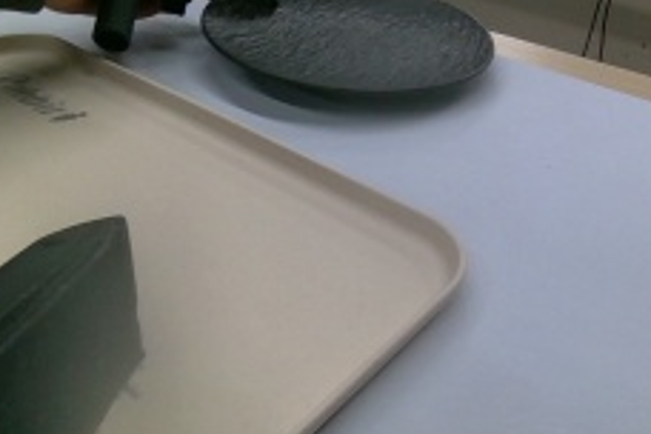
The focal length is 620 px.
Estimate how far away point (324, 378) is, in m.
0.220
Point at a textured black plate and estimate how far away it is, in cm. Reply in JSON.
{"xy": [355, 35], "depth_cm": 48.3}
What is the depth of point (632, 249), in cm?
29.1
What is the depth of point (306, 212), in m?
0.298
